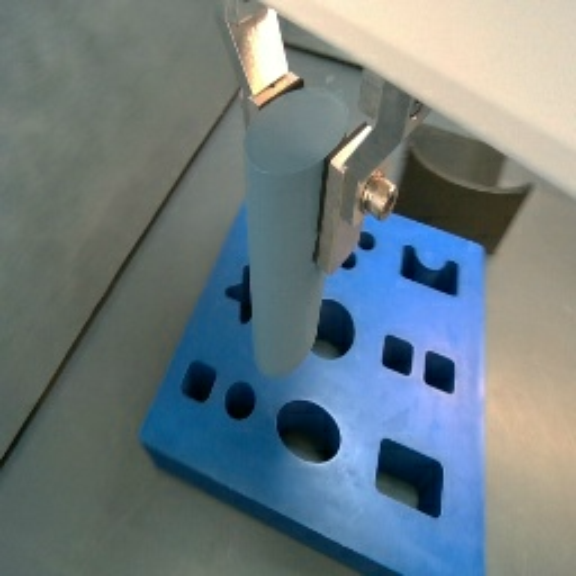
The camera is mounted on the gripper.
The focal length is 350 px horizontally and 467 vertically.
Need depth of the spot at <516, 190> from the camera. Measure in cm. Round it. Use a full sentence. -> The distance between the lens and the spot at <516, 190> is 34 cm.
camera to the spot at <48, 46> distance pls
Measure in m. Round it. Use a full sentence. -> Looking through the camera, the spot at <48, 46> is about 0.34 m away.
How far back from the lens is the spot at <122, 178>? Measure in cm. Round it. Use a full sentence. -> From where the picture was taken, the spot at <122, 178> is about 38 cm away.
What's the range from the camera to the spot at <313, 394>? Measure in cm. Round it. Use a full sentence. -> The distance between the lens and the spot at <313, 394> is 26 cm.
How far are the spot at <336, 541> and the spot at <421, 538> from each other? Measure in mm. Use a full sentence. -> The direct distance between the spot at <336, 541> and the spot at <421, 538> works out to 54 mm.
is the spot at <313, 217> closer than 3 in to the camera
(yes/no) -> no
